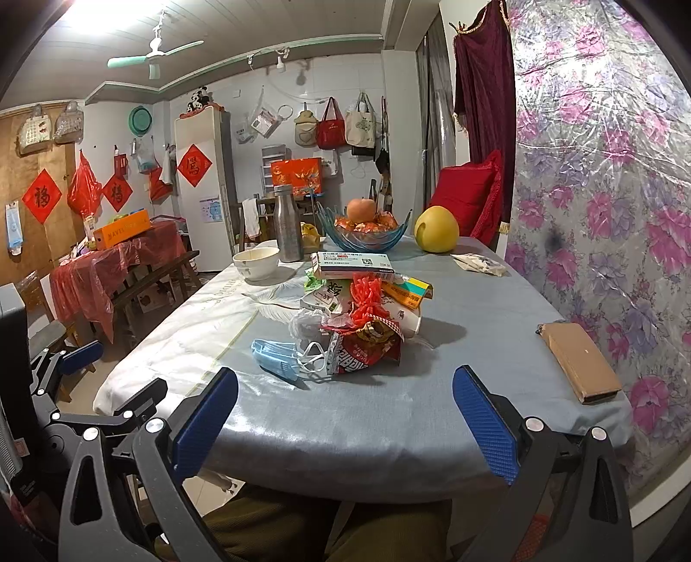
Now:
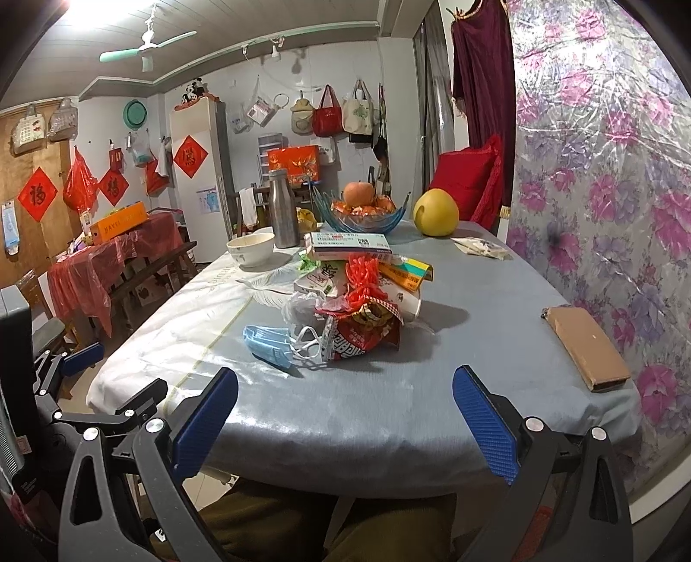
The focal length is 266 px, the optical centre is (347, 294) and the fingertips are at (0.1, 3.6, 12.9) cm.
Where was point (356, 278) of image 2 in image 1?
[360, 297]
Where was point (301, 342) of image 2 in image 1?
[307, 356]
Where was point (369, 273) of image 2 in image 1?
[373, 292]
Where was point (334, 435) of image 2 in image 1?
[339, 443]
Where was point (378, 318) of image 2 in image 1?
[380, 335]
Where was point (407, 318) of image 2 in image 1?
[407, 334]
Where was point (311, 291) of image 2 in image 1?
[317, 308]
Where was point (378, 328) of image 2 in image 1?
[380, 344]
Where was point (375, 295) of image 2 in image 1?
[378, 314]
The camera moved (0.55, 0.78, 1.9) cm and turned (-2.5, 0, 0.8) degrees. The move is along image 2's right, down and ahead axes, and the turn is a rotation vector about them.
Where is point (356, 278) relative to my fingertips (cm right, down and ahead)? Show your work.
Same point in image 1: (360, 297)
Lens distortion: small
Without the rotation = (360, 297) rotated by (2.5, 0, -0.8) degrees = (360, 285)
Shift in y = 285 − 278 = 7 px, too small to triangulate
Depth ≈ 30.5 cm
Right of the camera = (x − centre x) × depth ÷ focal length = (356 − 347) × 30.5 ÷ 266 = 1.0 cm
Down from the camera = (y − centre y) × depth ÷ focal length = (278 − 294) × 30.5 ÷ 266 = -1.8 cm
From the fingertips = (right, down, depth) − fingertips = (1.0, -1.8, 30.5) − (0.1, 3.6, 12.9) = (0.9, -5.4, 17.6) cm
Between the fingers? no
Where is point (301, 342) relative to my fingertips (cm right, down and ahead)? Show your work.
Same point in image 1: (307, 356)
Lens distortion: small
Without the rotation = (307, 356) rotated by (2.5, 0, -0.8) degrees = (308, 344)
Shift in x = 308 − 301 = 7 px, too small to triangulate
Depth ≈ 31.2 cm
Right of the camera ≈ -5.5 cm
Down from the camera ≈ 5.8 cm
From the fingertips = (right, down, depth) − fingertips = (-5.5, 5.8, 31.2) − (0.1, 3.6, 12.9) = (-5.6, 2.2, 18.3) cm
Between the fingers? no
